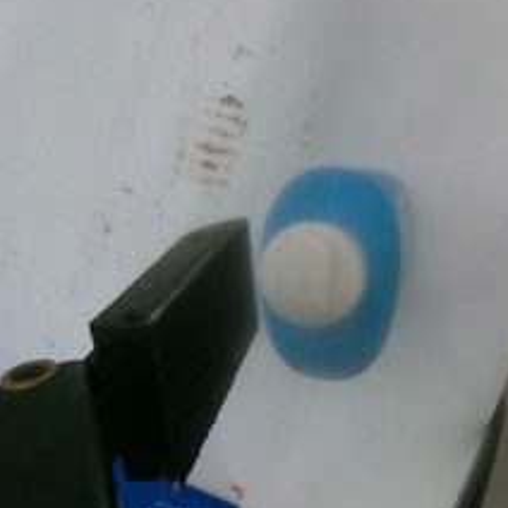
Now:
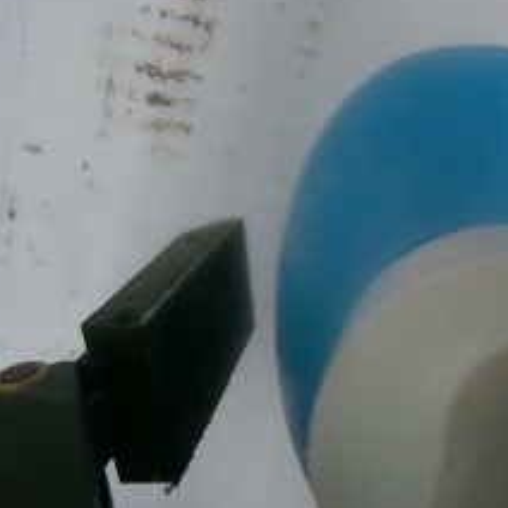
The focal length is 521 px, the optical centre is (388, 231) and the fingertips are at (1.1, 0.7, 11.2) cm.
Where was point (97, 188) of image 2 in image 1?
[163, 216]
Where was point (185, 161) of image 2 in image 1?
[221, 204]
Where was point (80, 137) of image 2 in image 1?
[157, 185]
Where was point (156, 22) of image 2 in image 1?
[213, 119]
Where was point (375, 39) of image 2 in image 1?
[344, 137]
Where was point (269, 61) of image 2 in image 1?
[279, 146]
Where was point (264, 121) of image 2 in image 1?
[273, 182]
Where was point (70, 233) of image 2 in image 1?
[143, 245]
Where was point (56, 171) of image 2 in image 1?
[139, 205]
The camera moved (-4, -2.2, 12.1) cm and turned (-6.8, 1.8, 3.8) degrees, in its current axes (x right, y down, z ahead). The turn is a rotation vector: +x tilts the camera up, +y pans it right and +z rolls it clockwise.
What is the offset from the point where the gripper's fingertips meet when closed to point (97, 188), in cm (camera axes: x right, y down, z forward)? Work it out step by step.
Same point in image 1: (163, 216)
Lens distortion: small
Without the rotation = (163, 216) rotated by (6.8, -1.8, -3.8) degrees = (139, 169)
Disparity in x = 139 - 97 = 42 px
Pixels from centre = 139 - 388 = -249 px
Depth = (focal length * move right - pixels from centre * move ahead) / disparity = (521 * (-4) - (-249) * 12.1) / 42 = (-2084 - (-3012.9)) / 42 = 928.9 / 42 = 22.1 cm
Right of the camera ~ -12.5 cm
Down from the camera ~ -1.9 cm
Offset = (right, down, depth) - fingertips = (-12.5, -1.9, 22.1) - (1.1, 0.7, 11.2) = (-13.6, -2.6, 10.9) cm
Between the fingers? no
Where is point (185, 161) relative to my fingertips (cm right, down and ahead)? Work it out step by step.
Same point in image 1: (221, 204)
Lens distortion: small, but the shift is too small to rely on once the turn is undone
Depth ~ 22.0 cm
Right of the camera = (x - centre x) * depth / focal length = (185 - 388) * 22.0 / 521 = -8.6 cm
Down from the camera = (y - centre y) * depth / focal length = (161 - 231) * 22.0 / 521 = -3.0 cm
Offset = (right, down, depth) - fingertips = (-8.6, -3.0, 22.0) - (1.1, 0.7, 11.2) = (-9.7, -3.7, 10.8) cm
Between the fingers? no
